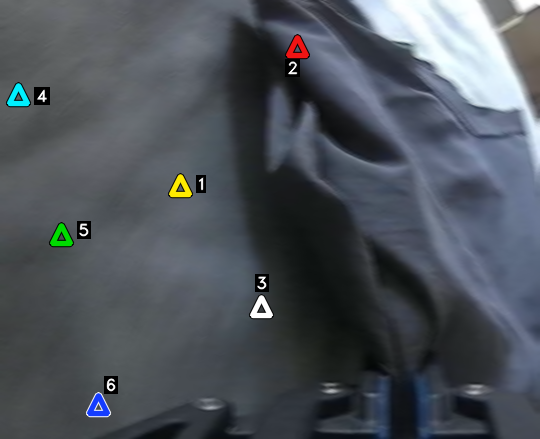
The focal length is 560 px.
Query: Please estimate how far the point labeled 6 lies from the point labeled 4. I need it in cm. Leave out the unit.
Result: 9.8
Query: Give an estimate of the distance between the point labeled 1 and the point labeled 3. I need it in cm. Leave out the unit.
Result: 5.3
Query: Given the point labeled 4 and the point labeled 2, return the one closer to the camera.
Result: point labeled 4
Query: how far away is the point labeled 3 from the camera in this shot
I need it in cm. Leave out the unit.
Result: 20.4
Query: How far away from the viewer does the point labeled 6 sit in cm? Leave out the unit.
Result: 14.2
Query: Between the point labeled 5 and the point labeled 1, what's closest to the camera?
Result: point labeled 5
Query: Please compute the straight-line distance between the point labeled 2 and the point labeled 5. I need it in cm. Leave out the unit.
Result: 14.0
